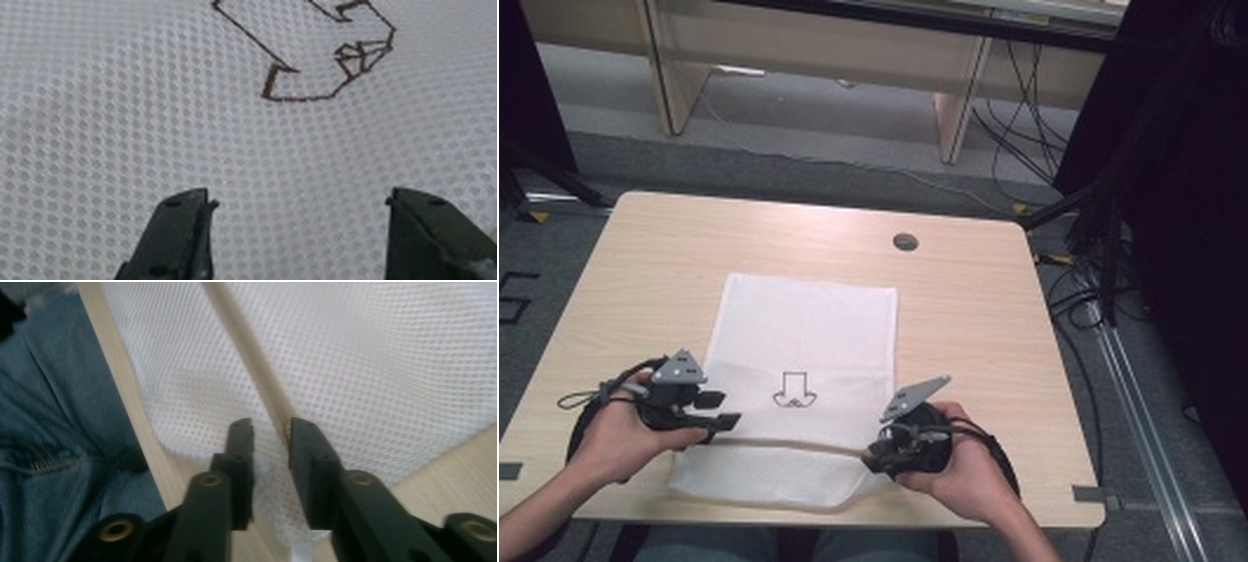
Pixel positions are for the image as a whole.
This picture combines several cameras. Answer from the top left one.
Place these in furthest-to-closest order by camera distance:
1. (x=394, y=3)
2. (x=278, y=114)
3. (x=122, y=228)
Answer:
(x=394, y=3)
(x=278, y=114)
(x=122, y=228)

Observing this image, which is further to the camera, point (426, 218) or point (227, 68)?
point (227, 68)

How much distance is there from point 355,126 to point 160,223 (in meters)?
0.108

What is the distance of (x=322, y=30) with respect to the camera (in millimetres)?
205

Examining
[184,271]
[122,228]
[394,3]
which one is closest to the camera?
[184,271]

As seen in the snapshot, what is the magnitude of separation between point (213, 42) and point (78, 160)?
6.6 centimetres

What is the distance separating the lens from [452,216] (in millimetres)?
88

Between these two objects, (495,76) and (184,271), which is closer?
(184,271)

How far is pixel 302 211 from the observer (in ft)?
0.530

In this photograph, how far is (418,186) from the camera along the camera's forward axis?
16.8 centimetres

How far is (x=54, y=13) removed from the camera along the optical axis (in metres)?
0.195

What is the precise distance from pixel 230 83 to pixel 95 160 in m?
0.054

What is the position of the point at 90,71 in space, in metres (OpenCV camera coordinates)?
(-0.053, -0.023, 0.181)

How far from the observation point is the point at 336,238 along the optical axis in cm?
15.6

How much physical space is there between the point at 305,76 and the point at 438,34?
0.198 ft

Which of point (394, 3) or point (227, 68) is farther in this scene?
point (394, 3)

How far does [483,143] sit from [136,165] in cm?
11.5

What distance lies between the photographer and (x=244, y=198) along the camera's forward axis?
0.532 ft

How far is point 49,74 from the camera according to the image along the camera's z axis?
17.9 cm

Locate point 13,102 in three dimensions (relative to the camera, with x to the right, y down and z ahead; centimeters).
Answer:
(-7.5, -1.2, 17.1)

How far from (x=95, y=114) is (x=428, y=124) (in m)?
0.113

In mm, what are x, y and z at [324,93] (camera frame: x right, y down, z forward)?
(27, -16, 188)

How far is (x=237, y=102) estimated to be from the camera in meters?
0.182
